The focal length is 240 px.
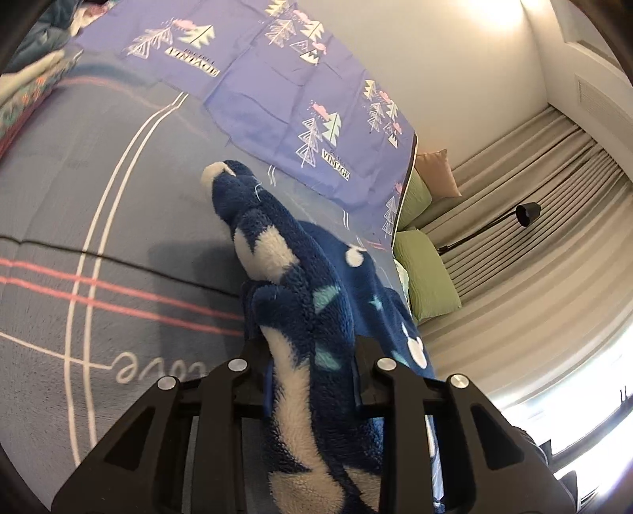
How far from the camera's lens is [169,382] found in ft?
0.225

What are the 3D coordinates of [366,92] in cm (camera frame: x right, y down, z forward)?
(25.2, -76.6, 91.9)

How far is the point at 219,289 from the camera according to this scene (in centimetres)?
18.2

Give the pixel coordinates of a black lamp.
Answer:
[526,214]

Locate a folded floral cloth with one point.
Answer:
(24, 95)

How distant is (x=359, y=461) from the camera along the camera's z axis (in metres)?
0.062

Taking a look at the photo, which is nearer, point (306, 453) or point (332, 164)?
point (306, 453)

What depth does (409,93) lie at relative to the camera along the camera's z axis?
3.427 ft

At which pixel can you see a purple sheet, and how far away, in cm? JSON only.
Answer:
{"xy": [277, 79], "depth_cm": 61.2}

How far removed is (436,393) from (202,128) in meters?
0.499

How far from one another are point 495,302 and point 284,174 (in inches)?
51.42

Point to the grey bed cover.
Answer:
(79, 222)

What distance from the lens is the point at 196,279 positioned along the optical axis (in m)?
0.171

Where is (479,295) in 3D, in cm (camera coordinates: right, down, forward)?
(97.3, 22.1, 115.9)

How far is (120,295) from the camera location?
0.389ft

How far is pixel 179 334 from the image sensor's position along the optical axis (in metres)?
0.138

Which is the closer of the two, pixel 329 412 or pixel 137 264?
pixel 329 412

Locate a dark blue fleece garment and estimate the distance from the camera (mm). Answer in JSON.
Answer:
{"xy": [301, 301], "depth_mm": 97}

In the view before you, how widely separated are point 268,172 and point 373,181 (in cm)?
61.0

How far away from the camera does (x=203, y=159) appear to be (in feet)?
0.882

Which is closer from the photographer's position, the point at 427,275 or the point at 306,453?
the point at 306,453

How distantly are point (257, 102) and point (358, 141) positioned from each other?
509mm
